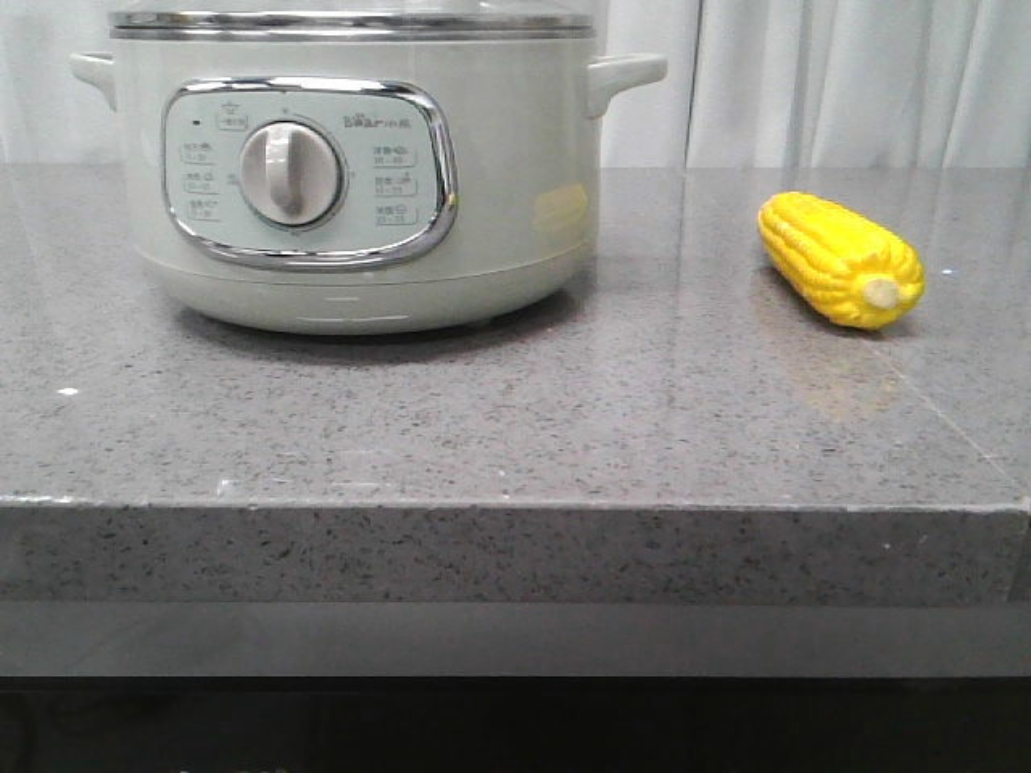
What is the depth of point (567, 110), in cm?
35.9
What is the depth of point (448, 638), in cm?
29.7
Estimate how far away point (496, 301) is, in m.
0.361
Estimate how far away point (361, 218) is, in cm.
31.4
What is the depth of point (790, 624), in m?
0.295
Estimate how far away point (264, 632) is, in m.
0.296
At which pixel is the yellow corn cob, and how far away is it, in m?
(848, 268), 0.366 m
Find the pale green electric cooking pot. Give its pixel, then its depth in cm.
(282, 186), 29.7 cm
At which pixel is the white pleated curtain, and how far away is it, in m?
(745, 84), 0.813 m
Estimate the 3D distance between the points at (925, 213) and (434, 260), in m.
0.739
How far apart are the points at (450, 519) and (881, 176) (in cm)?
75.5
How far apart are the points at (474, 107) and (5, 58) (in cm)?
72.3
